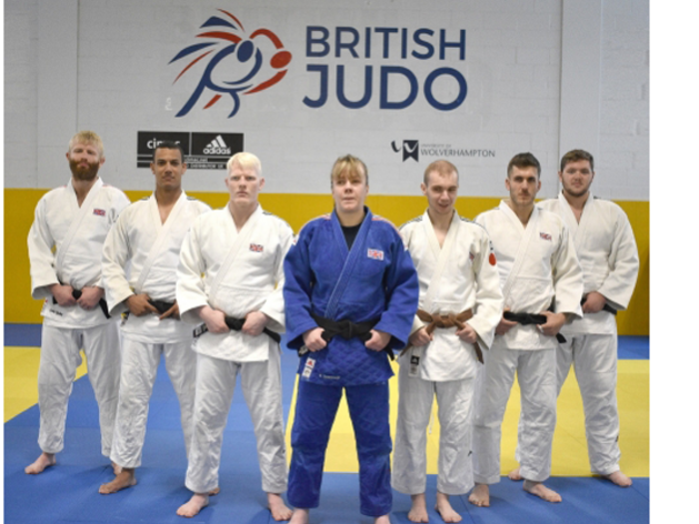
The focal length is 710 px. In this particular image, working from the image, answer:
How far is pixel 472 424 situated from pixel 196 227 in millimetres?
1528

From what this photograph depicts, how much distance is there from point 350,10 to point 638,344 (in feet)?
13.3

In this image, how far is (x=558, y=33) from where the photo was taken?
6.99 meters

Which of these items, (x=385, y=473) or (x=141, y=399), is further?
(x=141, y=399)

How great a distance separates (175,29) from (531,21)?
3.44m

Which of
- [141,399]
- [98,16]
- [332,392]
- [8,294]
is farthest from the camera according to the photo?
[98,16]

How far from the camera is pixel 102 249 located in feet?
11.2

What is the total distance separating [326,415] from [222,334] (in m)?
0.56

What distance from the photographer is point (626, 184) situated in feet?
18.7

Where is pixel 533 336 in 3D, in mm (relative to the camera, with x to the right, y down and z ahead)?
(846, 344, 3297)

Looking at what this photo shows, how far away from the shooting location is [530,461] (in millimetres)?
3368

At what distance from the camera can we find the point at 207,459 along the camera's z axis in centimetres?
303

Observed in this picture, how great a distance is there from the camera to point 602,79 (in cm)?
637

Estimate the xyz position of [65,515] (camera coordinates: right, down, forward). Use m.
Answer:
(-1.15, 1.03, 2.85)

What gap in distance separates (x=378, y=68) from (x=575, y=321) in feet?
13.5

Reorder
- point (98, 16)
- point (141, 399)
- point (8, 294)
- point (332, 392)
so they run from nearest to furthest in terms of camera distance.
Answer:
point (332, 392)
point (141, 399)
point (8, 294)
point (98, 16)

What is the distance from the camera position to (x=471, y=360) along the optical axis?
2.96m

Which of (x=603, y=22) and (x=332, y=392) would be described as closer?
(x=332, y=392)

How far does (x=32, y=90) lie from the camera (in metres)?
6.29

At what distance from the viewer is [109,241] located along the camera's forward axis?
3.30 m

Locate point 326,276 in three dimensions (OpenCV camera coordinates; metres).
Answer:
(-0.09, 0.06, 2.74)

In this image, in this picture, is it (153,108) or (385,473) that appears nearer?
(385,473)

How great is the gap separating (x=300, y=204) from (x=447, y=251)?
429 centimetres
